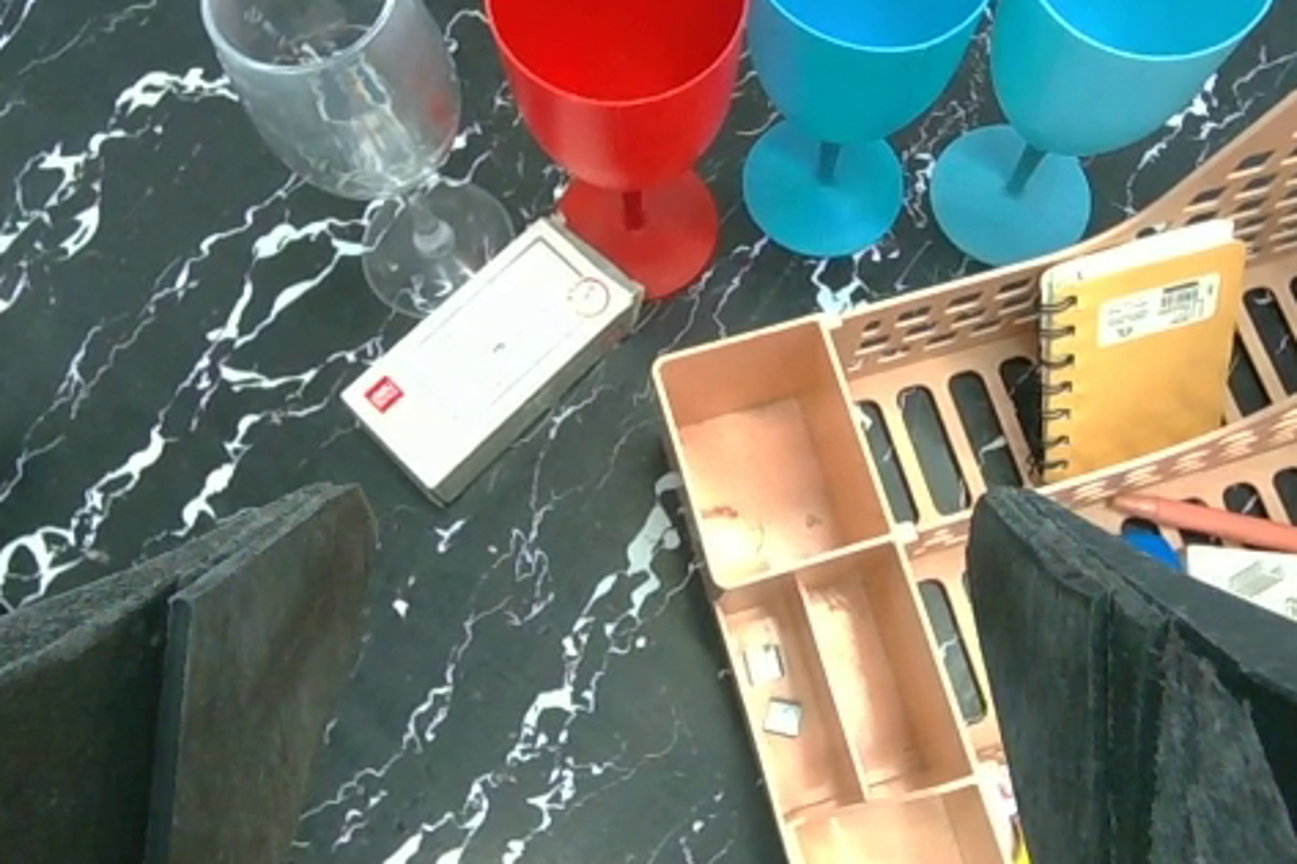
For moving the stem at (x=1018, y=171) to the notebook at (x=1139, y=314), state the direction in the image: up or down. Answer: down
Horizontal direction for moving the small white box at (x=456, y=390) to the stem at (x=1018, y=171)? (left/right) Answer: right
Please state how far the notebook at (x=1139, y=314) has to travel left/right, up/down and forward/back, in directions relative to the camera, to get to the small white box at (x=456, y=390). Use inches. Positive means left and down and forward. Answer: 10.3, 1.1, 1.0
